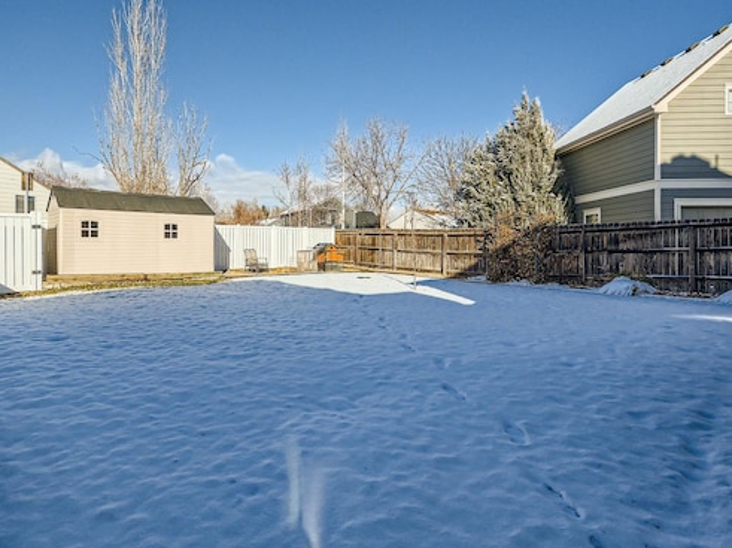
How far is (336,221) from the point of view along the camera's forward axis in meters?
42.4

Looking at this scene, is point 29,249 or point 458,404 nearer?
point 458,404

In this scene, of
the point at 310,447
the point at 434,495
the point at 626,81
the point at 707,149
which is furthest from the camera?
the point at 626,81

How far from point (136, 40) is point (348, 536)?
26.4m

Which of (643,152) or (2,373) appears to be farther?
(643,152)

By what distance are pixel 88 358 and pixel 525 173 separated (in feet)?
48.4

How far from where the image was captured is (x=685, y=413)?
3481 millimetres

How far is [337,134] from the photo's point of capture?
107ft

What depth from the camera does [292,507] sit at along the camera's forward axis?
214cm

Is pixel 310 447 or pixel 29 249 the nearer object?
pixel 310 447

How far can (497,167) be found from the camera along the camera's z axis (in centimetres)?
1730

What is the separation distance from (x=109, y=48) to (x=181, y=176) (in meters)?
7.35

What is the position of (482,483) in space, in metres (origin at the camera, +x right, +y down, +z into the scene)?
(0.56, 1.03, 2.42)

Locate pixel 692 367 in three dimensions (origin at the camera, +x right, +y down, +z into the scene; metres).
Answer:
(3.01, 0.85, 4.67)

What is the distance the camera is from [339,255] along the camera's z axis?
20671 mm

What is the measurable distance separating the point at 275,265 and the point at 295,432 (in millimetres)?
19138

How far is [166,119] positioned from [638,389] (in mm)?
24782

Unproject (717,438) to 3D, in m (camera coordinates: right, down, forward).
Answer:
(2.11, 0.99, 3.07)

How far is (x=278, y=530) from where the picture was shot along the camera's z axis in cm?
196

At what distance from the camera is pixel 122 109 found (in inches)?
870

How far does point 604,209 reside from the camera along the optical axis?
15008mm

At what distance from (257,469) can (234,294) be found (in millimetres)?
8319

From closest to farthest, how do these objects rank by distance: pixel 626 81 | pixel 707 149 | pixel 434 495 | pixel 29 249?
pixel 434 495 < pixel 29 249 < pixel 707 149 < pixel 626 81
